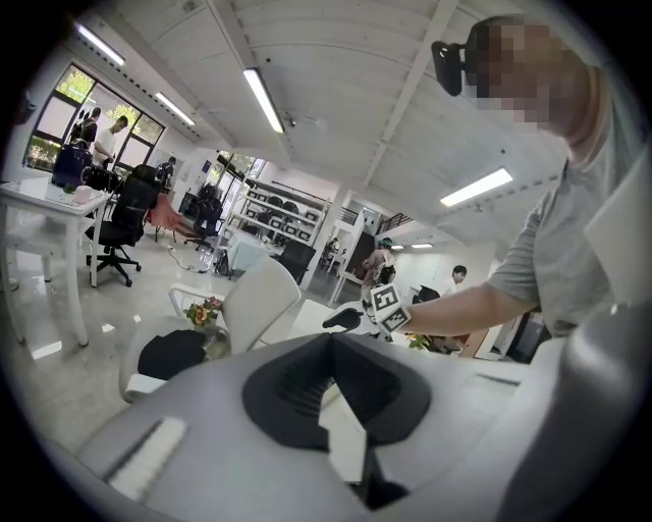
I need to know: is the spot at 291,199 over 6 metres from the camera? No
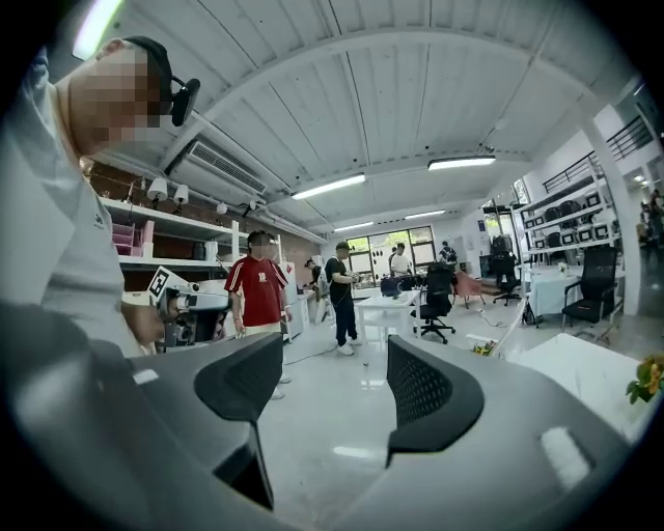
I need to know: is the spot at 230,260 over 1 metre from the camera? Yes
